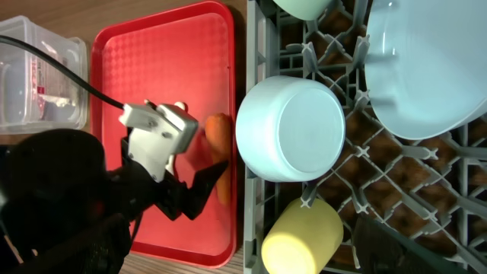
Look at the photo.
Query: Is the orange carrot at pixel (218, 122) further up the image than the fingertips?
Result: Yes.
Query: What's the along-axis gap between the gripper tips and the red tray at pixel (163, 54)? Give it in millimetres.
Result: 371 millimetres.
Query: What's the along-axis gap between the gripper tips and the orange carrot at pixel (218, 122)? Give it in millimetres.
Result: 250 millimetres.
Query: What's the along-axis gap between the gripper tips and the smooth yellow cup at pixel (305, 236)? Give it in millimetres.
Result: 104 millimetres.
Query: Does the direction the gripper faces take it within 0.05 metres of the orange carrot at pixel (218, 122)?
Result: No.
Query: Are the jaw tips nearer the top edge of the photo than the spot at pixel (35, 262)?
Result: Yes.
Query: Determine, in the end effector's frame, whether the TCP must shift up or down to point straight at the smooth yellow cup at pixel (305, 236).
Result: Down.
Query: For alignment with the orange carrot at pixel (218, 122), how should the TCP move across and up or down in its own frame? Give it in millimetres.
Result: Left by 33 millimetres / down by 55 millimetres.
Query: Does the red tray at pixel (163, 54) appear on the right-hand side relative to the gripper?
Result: No.
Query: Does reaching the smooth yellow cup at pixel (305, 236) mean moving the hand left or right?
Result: Right.
